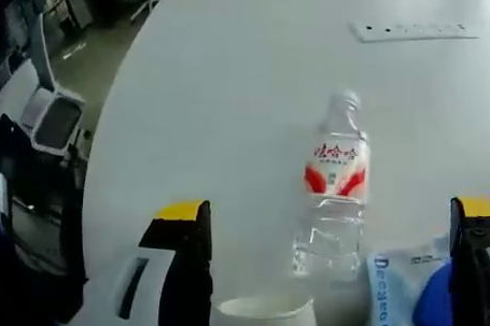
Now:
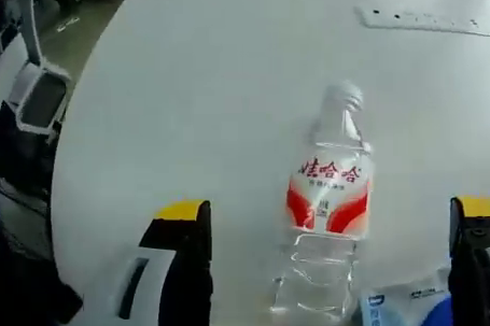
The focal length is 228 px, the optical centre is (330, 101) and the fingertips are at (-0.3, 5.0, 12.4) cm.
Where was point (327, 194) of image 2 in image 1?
[334, 168]
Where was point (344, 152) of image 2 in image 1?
[345, 138]
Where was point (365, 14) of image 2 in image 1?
[359, 31]
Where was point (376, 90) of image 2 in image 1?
[374, 98]
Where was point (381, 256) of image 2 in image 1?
[384, 228]
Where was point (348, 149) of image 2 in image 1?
[348, 136]
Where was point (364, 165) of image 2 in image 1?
[361, 148]
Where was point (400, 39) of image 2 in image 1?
[394, 50]
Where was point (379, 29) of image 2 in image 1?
[373, 43]
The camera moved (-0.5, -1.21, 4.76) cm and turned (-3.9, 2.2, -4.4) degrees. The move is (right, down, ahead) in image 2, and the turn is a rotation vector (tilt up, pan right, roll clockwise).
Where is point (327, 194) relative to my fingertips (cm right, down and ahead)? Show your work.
Same point in image 1: (334, 168)
Lens distortion: small
With the camera's turn undone = (334, 168) rotated by (3.9, -2.2, 4.4) degrees = (321, 151)
Parallax in y = 151 - 194 = -43 px
Pixels from centre = 151 - 101 = 50 px
Depth = (focal length * move down - pixels from centre * move ahead) / parallax = (228 * (-1.21) - 50 * 4.76) / (-43) = (-275.88 - 238) / (-43) = -513.88 / (-43) = 12.0 cm
Right of the camera ≈ -0.2 cm
Down from the camera ≈ 5.2 cm
From the fingertips = (right, down, depth) - fingertips = (-0.2, 5.2, 12.0) - (-0.3, 5.0, 12.4) = (0.1, 0.2, -0.4) cm
If I closed now, would that point be between the fingertips? yes
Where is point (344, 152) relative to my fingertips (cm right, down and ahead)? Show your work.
Same point in image 1: (345, 138)
Lens distortion: small
With the camera's turn undone = (345, 138) rotated by (3.9, -2.2, 4.4) degrees = (334, 123)
Parallax in y = 123 - 152 = -29 px
Pixels from centre = 123 - 101 = 22 px
Depth = (focal length * move down - pixels from centre * move ahead) / parallax = (228 * (-1.21) - 22 * 4.76) / (-29) = (-275.88 - 104.72) / (-29) = -380.6 / (-29) = 13.1 cm
Right of the camera = (x - centre x) * depth / focal length = (344 - 330) * 13.1 / 228 = 0.8 cm
Down from the camera = (y - centre y) * depth / focal length = (152 - 101) * 13.1 / 228 = 2.9 cm
From the fingertips = (right, down, depth) - fingertips = (0.8, 2.9, 13.1) - (-0.3, 5.0, 12.4) = (1.1, -2.1, 0.7) cm
If I closed now, would that point be between the fingertips? no
